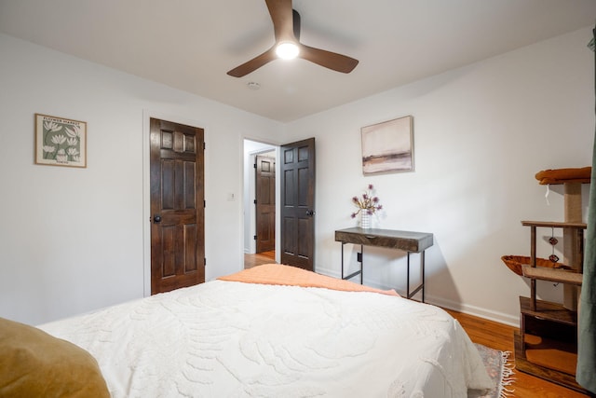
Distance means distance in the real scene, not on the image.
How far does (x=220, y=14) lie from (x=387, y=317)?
2210mm

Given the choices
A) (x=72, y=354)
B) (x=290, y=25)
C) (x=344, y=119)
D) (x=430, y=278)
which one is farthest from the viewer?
(x=344, y=119)

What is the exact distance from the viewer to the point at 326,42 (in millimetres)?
2088

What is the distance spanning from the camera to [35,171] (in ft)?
6.93

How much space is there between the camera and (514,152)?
2.22 meters

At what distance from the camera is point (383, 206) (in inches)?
120

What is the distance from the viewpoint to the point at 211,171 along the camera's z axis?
326 cm

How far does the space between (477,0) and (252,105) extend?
2.59 metres

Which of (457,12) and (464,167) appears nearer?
(457,12)

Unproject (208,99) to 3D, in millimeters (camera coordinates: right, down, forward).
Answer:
(-1191, -1320, 3248)

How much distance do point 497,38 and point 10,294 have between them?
4.52 meters

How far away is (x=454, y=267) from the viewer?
2.53m

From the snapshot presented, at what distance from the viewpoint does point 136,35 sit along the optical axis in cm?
200

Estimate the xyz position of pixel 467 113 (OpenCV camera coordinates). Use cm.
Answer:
(170, -86, 245)

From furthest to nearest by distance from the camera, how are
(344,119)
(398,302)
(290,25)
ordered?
(344,119) > (290,25) > (398,302)

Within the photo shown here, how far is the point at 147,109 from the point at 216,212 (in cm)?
143

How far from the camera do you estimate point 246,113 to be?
3682 millimetres

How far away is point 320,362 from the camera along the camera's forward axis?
86 cm

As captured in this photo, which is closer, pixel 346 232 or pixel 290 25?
pixel 290 25

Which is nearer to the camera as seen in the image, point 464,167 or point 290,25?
point 290,25

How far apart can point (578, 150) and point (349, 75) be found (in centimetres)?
204

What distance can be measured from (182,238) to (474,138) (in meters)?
3.35

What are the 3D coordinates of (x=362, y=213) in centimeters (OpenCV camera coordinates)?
(83, 19, 313)
